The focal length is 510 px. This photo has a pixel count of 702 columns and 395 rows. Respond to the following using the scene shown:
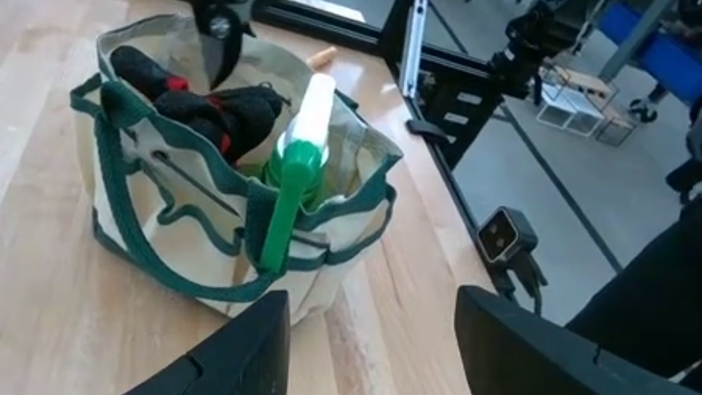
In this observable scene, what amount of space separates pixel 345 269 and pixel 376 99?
1.442 ft

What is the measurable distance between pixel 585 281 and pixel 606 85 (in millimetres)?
2242

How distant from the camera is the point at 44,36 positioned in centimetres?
51.2

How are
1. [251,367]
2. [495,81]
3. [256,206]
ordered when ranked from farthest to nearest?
1. [495,81]
2. [256,206]
3. [251,367]

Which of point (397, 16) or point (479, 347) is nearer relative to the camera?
point (479, 347)

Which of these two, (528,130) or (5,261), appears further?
(528,130)

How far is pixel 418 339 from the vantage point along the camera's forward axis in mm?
400

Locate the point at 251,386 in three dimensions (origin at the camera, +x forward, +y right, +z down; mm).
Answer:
(72, -15, 28)

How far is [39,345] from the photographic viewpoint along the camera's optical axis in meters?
0.28

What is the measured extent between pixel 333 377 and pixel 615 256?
260.6 centimetres

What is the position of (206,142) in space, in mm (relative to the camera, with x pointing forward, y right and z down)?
(239, -69, -26)

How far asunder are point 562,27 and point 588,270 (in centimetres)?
182.3

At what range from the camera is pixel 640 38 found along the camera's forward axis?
3.76 m

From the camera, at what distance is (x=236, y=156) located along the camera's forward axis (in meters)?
0.29

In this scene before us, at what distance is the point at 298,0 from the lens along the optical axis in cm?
83.7

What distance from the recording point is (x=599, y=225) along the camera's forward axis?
9.125 feet

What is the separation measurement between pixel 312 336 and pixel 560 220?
254.0 centimetres

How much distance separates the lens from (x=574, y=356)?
0.07 meters

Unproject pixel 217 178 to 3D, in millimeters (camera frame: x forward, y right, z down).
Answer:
(246, -66, -9)

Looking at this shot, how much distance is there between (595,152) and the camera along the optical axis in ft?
11.64

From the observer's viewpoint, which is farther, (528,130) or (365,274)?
(528,130)

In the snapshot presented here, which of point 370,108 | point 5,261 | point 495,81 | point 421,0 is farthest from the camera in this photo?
point 495,81

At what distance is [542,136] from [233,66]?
11.047 ft
